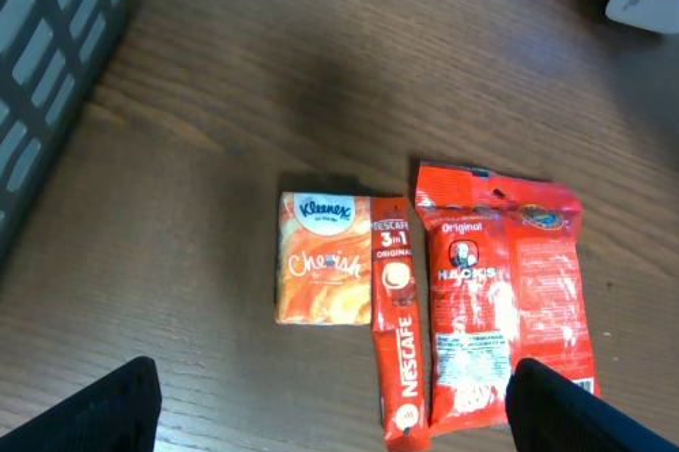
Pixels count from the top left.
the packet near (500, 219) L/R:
right
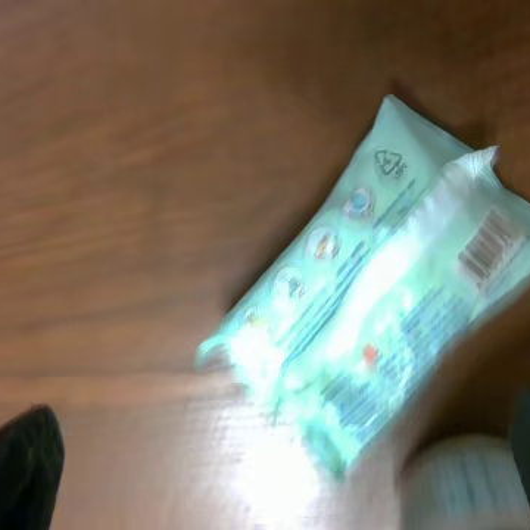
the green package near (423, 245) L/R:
right
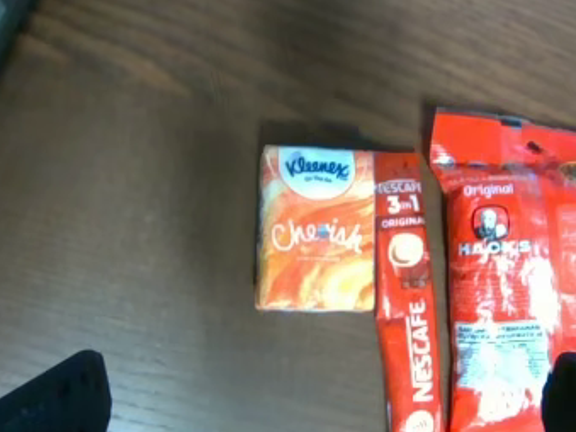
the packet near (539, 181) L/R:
right
